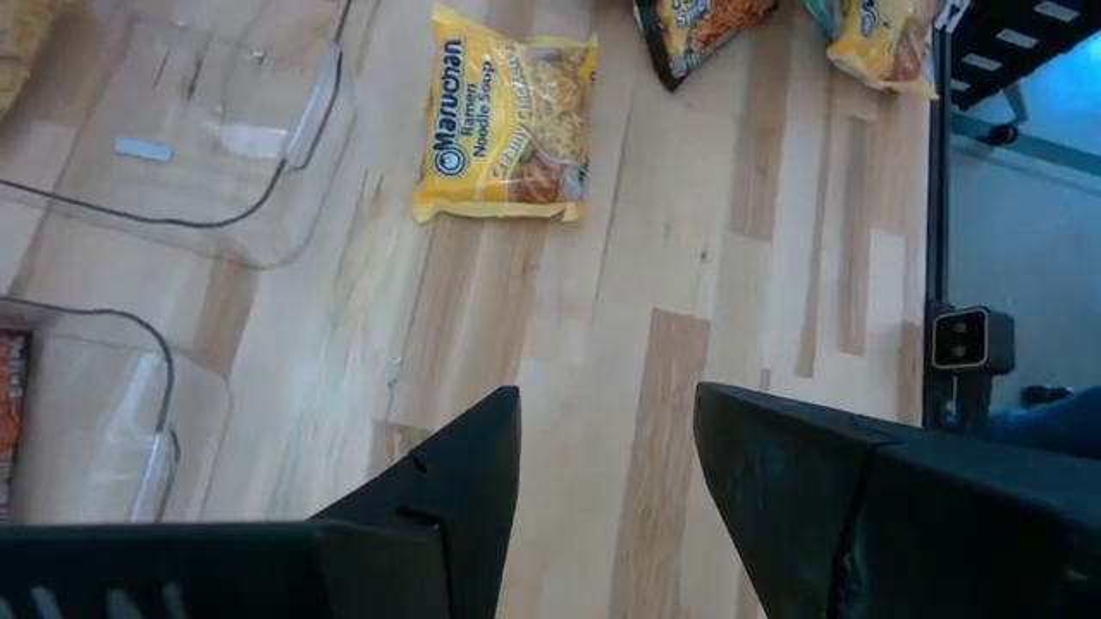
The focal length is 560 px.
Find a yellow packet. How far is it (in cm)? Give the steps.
Location: (506, 148)
Edges: (497, 215), (515, 42)
Apparent size = √((515 − 497)² + (215 − 42)²) = 174 px
Physical size ≈ 12.1 cm
Depth = focal length × physical size ÷ apparent size = 560 × 12.1 ÷ 174 = 38.9 cm
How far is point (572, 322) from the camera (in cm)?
39.3
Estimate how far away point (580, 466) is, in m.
0.373
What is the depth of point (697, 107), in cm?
45.1
